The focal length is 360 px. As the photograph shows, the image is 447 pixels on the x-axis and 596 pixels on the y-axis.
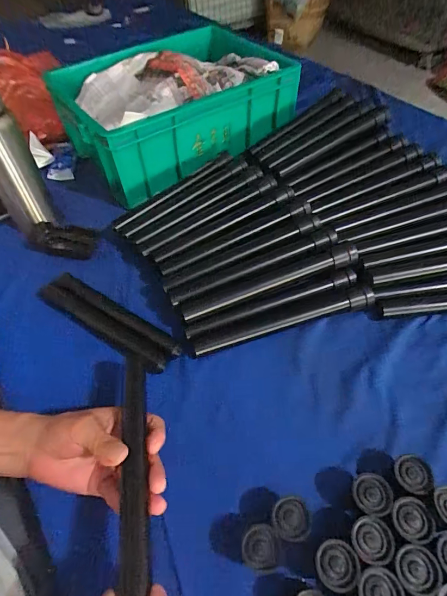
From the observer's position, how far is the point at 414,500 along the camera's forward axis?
328 millimetres

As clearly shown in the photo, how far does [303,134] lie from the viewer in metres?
0.64

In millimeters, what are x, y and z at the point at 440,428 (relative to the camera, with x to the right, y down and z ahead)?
(238, 144, 395)

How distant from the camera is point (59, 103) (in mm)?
610

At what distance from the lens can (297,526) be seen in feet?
1.04

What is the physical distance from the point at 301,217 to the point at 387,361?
0.774 ft

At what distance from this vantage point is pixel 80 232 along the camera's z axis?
58.4 cm

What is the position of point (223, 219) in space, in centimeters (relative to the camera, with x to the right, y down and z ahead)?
(0.0, -11.8, 54.5)

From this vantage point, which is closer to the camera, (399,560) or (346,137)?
(399,560)

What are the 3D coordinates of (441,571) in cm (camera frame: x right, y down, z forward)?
(17.8, 22.4, 29.5)

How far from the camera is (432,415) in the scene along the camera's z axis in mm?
405

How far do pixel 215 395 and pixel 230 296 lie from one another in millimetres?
125

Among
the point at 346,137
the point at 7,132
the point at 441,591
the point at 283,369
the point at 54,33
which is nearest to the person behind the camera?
the point at 441,591

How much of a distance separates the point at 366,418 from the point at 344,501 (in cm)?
9.3

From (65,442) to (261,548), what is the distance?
198 mm

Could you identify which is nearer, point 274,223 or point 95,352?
point 95,352

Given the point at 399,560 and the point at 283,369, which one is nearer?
the point at 399,560

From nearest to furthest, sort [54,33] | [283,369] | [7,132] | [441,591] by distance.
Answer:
[441,591], [283,369], [7,132], [54,33]

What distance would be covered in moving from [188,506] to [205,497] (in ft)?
0.06

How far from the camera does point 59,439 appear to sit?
0.34 m

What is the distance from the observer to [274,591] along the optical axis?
31.3 centimetres

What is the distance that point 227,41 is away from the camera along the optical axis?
75.3 cm

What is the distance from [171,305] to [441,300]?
0.36m
